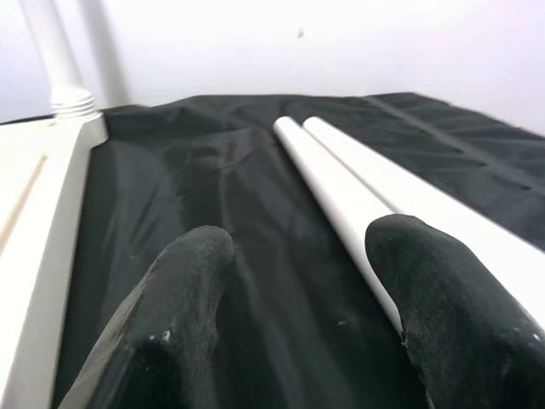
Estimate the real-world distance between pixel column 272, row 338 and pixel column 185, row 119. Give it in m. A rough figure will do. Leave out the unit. 0.36
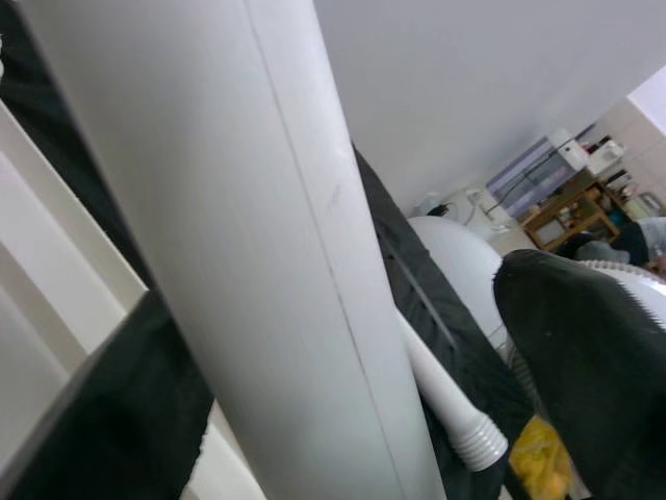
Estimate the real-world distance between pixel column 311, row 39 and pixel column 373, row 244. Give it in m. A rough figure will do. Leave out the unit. 0.03
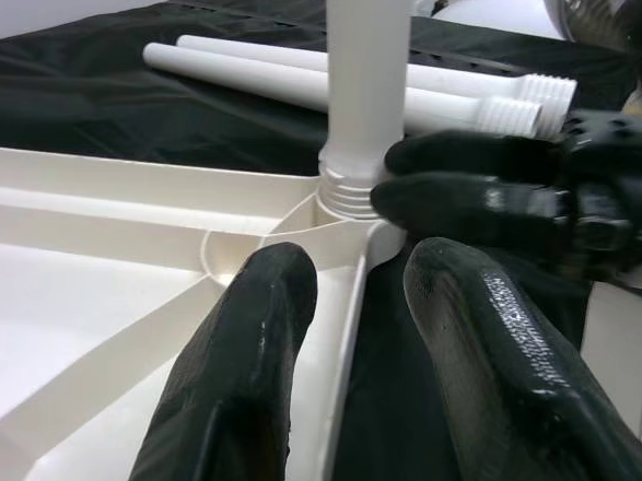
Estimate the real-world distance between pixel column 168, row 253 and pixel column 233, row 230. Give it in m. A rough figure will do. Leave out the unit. 0.04
